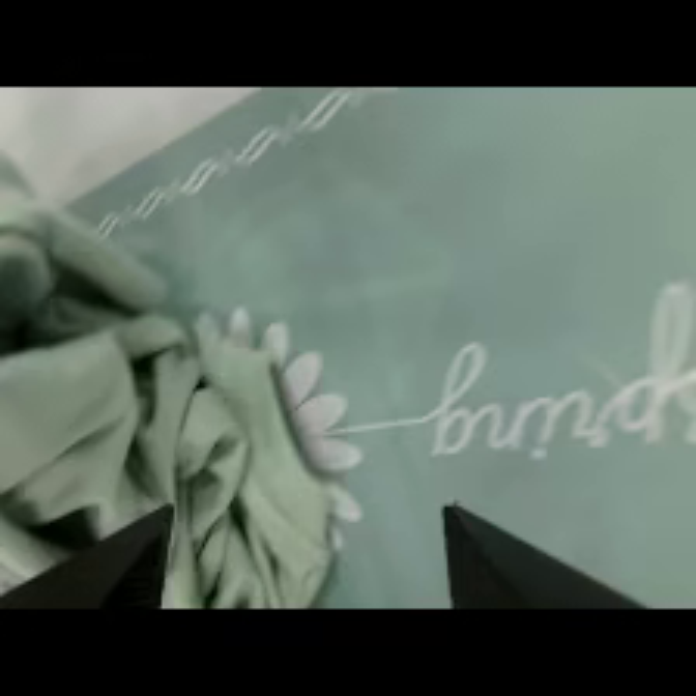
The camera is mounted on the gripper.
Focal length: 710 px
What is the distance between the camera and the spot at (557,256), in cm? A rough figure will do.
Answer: 22cm
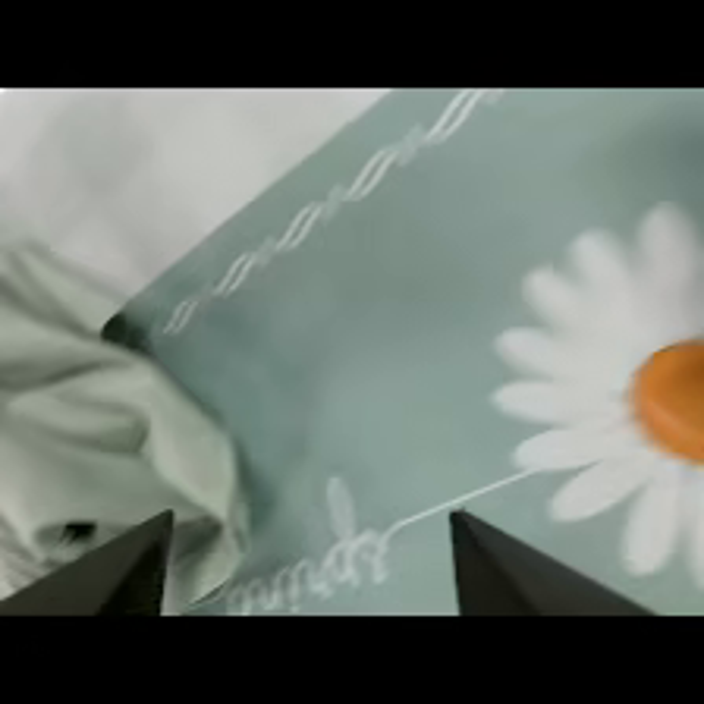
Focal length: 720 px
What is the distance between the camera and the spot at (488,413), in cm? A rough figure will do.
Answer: 25cm
